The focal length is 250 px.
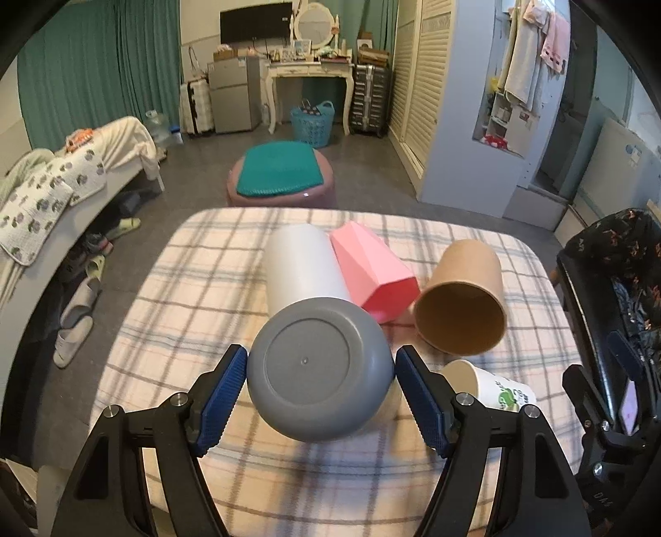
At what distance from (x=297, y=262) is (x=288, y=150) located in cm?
54.9

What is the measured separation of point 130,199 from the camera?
4.118ft

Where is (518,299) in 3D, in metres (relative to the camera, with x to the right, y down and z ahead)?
(0.262, 0.022, 0.264)

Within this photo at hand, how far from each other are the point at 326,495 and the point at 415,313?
0.174 m

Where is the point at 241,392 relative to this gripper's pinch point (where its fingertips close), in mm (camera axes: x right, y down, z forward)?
(-68, 60, 68)

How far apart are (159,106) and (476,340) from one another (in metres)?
3.681

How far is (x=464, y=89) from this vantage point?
2.551ft

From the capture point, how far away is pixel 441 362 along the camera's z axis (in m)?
0.217

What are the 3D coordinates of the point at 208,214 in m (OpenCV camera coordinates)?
(-0.177, -0.108, 0.362)

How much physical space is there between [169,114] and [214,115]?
960mm

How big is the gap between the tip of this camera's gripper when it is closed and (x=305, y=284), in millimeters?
68

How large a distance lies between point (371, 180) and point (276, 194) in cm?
120.1

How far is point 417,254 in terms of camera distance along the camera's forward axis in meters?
0.309

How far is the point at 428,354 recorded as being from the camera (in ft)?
0.734

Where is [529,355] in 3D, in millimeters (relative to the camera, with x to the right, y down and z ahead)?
(242, 84, 213)

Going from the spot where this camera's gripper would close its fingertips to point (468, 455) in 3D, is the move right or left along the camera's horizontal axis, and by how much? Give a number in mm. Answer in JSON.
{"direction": "right", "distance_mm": 38}

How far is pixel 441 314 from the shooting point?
0.241 metres

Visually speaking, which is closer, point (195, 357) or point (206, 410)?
point (206, 410)

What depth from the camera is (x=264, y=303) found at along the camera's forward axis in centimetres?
25.9

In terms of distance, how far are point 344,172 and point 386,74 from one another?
1123 mm

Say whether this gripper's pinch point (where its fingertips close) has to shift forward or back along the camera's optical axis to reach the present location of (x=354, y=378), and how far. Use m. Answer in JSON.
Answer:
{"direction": "back", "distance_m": 0.038}

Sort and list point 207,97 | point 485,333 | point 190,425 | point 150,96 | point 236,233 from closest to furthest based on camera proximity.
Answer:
1. point 190,425
2. point 485,333
3. point 236,233
4. point 207,97
5. point 150,96

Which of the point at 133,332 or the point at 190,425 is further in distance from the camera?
the point at 133,332

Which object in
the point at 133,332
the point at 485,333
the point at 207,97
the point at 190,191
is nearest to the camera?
the point at 485,333

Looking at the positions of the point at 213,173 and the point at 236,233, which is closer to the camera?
the point at 236,233

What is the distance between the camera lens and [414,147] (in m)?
1.475

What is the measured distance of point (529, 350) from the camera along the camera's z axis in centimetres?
21.7
